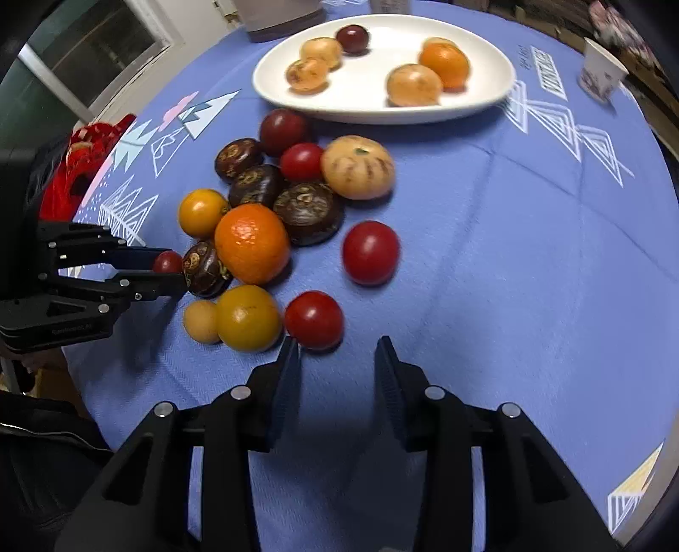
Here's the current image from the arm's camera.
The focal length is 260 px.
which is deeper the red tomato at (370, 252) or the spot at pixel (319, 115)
the spot at pixel (319, 115)

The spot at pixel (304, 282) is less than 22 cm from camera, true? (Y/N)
Y

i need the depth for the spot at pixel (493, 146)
15.3 cm

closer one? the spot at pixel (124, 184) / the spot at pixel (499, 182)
the spot at pixel (499, 182)

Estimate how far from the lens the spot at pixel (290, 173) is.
15.8 cm

